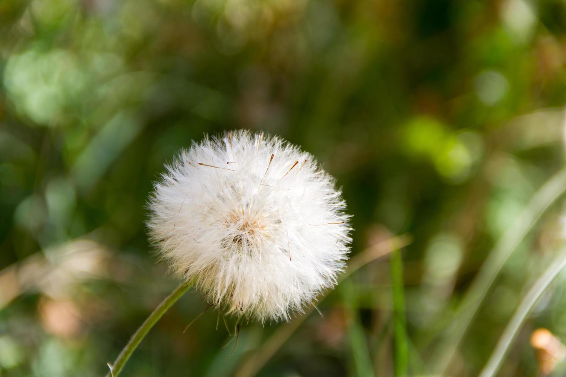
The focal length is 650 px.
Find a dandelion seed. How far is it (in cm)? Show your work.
Pixel: (252, 224)
Edges: (165, 173), (337, 275)
Size in pixels = √((337 - 165)² + (275 - 173)²) = 200 px
True size ≈ 3.8 cm
Distance from the camera = focal length × true size / size in pixels = 650 × 3.8 / 200 = 12.3 cm
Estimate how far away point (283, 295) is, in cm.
12.1
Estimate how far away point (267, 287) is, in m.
0.118
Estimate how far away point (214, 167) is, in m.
0.126
